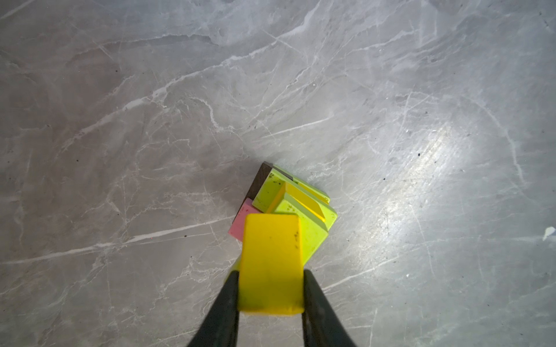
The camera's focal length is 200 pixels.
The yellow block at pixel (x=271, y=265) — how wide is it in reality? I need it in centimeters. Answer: 2.8
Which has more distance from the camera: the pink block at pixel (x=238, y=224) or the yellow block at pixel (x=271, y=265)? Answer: pink block
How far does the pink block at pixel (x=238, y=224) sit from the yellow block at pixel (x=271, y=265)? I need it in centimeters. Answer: 7.2
